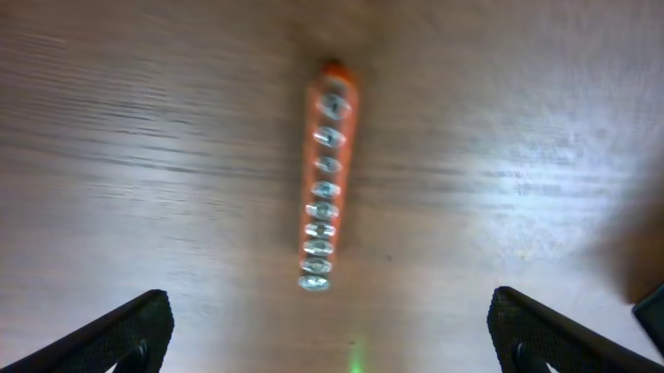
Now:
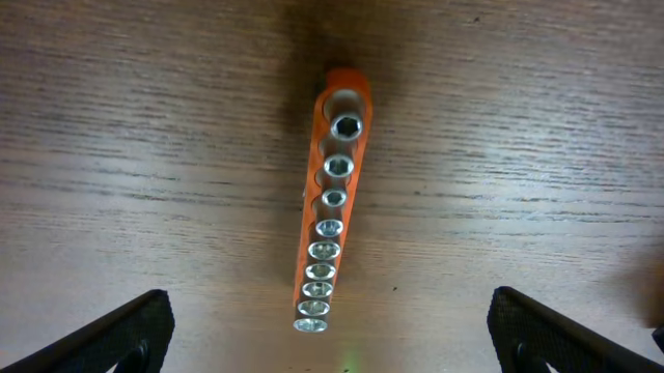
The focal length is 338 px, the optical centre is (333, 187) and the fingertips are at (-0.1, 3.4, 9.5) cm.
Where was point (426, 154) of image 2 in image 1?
[412, 135]
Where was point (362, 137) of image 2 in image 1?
[353, 122]
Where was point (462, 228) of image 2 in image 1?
[445, 201]
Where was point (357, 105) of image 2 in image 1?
[348, 95]
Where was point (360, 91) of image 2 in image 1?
[351, 84]
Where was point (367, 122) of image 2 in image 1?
[358, 110]
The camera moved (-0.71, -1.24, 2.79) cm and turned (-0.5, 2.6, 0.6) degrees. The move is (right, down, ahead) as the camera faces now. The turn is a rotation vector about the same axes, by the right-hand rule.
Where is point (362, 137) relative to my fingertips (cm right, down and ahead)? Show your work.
Same point in image 1: (353, 122)
Lens distortion: small
With the camera's turn undone = (353, 122) rotated by (0.5, -2.6, -0.6) degrees = (337, 119)
Shift in x = 337 - 362 = -25 px
Pixels from centre = 337 - 333 = 4 px
Depth = (focal length * move right - pixels from centre * move ahead) / shift = (338 * (-0.71) - 4 * 2.79) / (-25) = (-239.98 - 11.16) / (-25) = -251.14 / (-25) = 10.0 cm
Right of the camera = (x - centre x) * depth / focal length = (362 - 333) * 10.0 / 338 = 0.9 cm
Down from the camera = (y - centre y) * depth / focal length = (137 - 187) * 10.0 / 338 = -1.5 cm
Offset = (right, down, depth) - fingertips = (0.9, -1.5, 10.0) - (-0.1, 3.4, 9.5) = (1.0, -4.9, 0.5) cm
Between the fingers? no
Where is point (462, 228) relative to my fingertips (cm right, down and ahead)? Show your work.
Same point in image 1: (445, 201)
Lens distortion: small
With the camera's turn undone = (445, 201) rotated by (0.5, -2.6, -0.6) degrees = (428, 197)
Shift in x = 428 - 462 = -34 px
Pixels from centre = 428 - 333 = 95 px
Depth = (focal length * move right - pixels from centre * move ahead) / shift = (338 * (-0.71) - 95 * 2.79) / (-34) = (-239.98 - 265.05) / (-34) = -505.03 / (-34) = 14.9 cm
Right of the camera = (x - centre x) * depth / focal length = (462 - 333) * 14.9 / 338 = 5.7 cm
Down from the camera = (y - centre y) * depth / focal length = (228 - 187) * 14.9 / 338 = 1.8 cm
Offset = (right, down, depth) - fingertips = (5.7, 1.8, 14.9) - (-0.1, 3.4, 9.5) = (5.8, -1.6, 5.4) cm
Between the fingers? no
